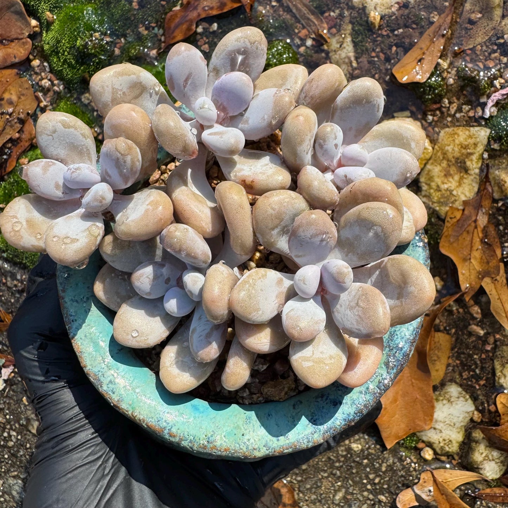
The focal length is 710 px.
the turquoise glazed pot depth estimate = 8 in
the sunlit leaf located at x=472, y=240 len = 2 in
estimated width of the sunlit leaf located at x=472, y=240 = 1 in
